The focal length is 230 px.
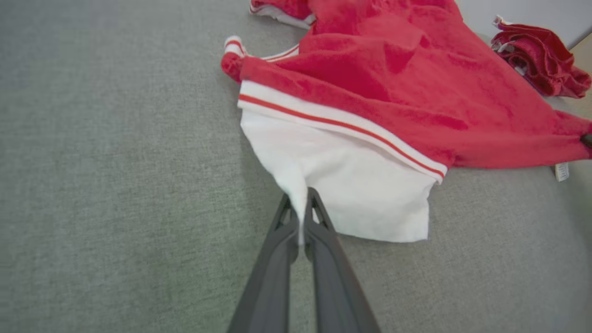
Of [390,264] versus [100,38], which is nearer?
[390,264]

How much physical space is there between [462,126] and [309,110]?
14.6 cm

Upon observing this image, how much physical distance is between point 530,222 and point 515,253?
41mm

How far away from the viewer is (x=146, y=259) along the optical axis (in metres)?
0.102

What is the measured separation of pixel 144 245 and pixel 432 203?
176 millimetres

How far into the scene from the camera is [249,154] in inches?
5.44

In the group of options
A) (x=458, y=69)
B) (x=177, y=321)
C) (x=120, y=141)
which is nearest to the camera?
(x=177, y=321)

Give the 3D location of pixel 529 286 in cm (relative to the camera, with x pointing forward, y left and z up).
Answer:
(15.0, -16.4, -8.9)

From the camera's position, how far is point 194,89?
0.155 metres

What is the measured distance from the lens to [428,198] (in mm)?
161

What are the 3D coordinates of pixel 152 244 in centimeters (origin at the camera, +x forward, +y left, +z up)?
(10.5, 6.6, -3.9)

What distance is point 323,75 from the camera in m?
0.163

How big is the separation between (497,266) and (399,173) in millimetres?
95

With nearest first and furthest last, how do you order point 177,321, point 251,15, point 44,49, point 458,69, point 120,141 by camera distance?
point 177,321, point 120,141, point 44,49, point 251,15, point 458,69

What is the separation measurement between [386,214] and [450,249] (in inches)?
2.22

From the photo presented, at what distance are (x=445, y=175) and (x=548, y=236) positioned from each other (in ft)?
0.350

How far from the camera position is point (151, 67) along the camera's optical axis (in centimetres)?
15.8

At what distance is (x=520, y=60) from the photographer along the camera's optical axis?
362 mm

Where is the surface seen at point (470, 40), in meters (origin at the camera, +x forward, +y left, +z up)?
(0.275, -0.219, 0.150)

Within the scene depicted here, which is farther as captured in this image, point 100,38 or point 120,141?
point 100,38

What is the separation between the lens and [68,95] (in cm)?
13.2

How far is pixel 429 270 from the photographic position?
0.137m

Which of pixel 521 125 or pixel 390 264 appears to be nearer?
pixel 390 264
